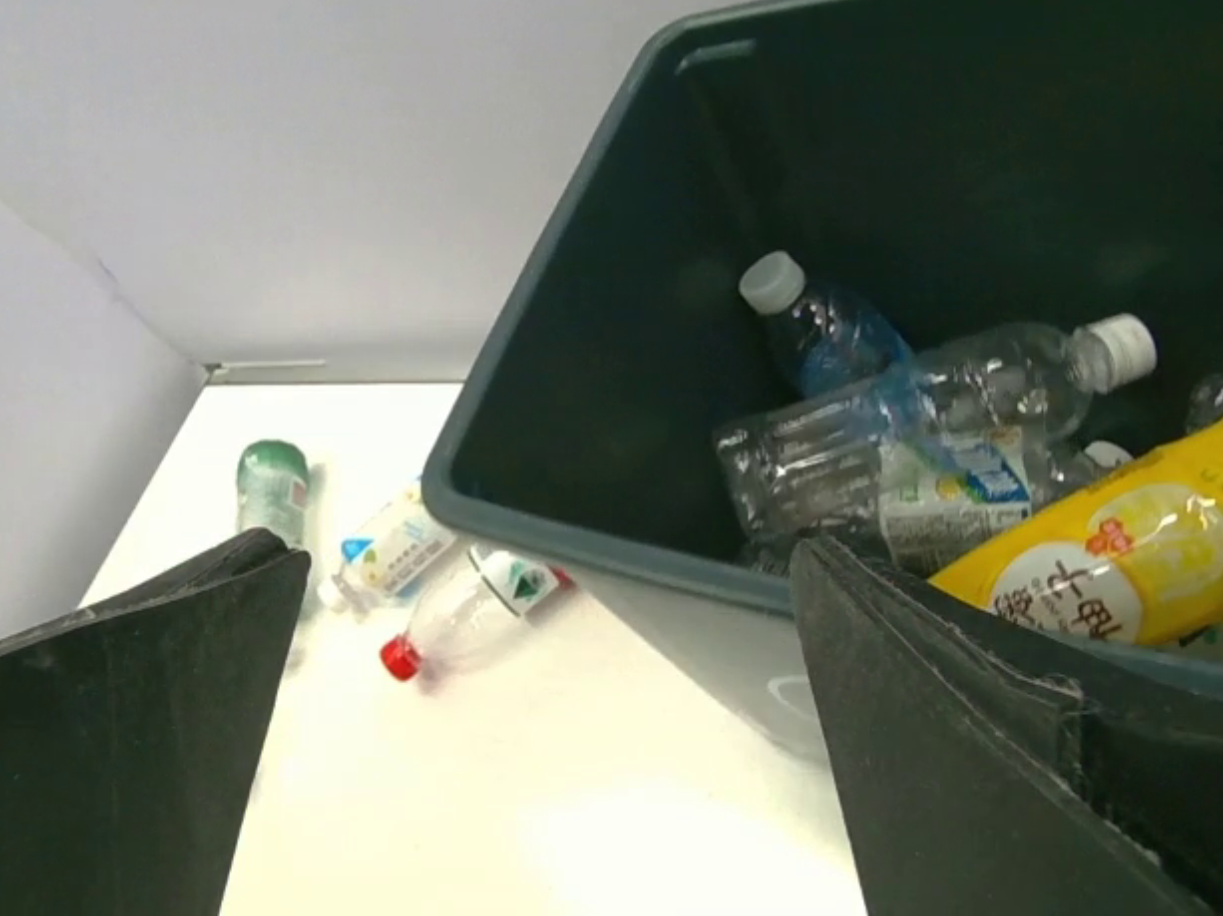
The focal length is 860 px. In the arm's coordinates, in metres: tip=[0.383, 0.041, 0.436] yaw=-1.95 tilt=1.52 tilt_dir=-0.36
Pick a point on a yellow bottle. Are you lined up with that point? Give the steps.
Yellow bottle: pixel (1176, 537)
Where the gripper would land if it went straight down: (878, 905)
Error right in the image ≈ 0.147 m
Error up in the image ≈ 0.077 m
Image right, in the arm's axes = (cos(yaw), sin(yaw)) = (cos(-1.95), sin(-1.95)) = (-0.370, -0.929)
Image up, in the arm's axes = (-sin(yaw), cos(yaw)) = (0.929, -0.370)
Move = error right * image right + error up * image up = 0.147 * (-0.370, -0.929) + 0.077 * (0.929, -0.370) = (0.017, -0.165) m
New position = tip + move = (0.383, 0.041) + (0.017, -0.165) = (0.400, -0.124) m
Length of the move = sqrt(0.017^2 + (-0.165)^2) = 0.166 m
Lined up (within 0.02 m)? 0.166 >= 0.02, so no
